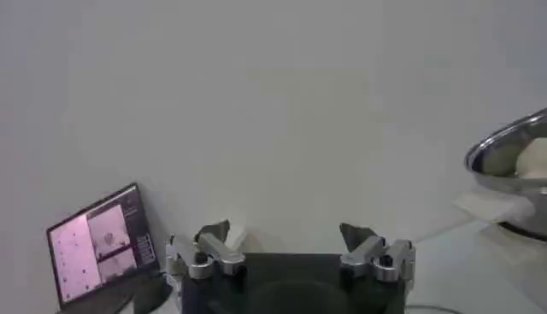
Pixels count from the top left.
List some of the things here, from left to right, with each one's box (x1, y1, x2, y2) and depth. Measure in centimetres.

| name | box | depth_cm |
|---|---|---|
| laptop | [46, 183, 159, 314] | 79.3 |
| white object | [225, 224, 247, 252] | 68.5 |
| white object | [455, 186, 534, 223] | 32.0 |
| silver metal bowl | [465, 108, 547, 236] | 43.3 |
| white object | [515, 138, 547, 178] | 39.5 |

